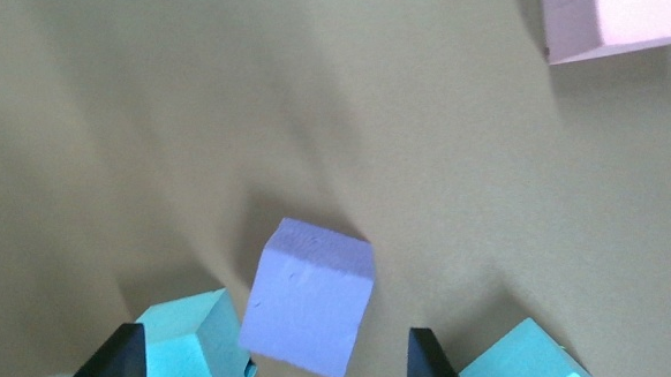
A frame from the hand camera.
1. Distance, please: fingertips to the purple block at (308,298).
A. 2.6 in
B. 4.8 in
A
